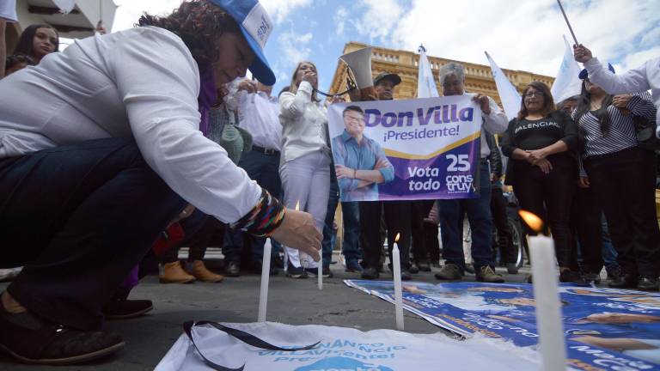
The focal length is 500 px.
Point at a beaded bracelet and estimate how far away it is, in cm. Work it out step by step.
Pixel: (262, 216)
Edges: (242, 230), (281, 203)
Span in the image = sqrt((281 - 242)^2 + (230 - 203)^2) = 47 px
Actual span: about 7.6 cm
Depth = focal length * actual span / span in the image = 500 * 7.6 / 47 = 80.9 cm
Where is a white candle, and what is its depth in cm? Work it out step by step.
Pixel: (397, 285)
Edges: (396, 234), (400, 330)
Span in the image = sqrt((400 - 396)^2 + (330 - 234)^2) = 96 px
Actual span: about 18.7 cm
Depth = focal length * actual span / span in the image = 500 * 18.7 / 96 = 97.4 cm
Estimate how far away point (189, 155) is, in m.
0.740
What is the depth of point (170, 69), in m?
0.790
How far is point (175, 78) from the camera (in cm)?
78.9
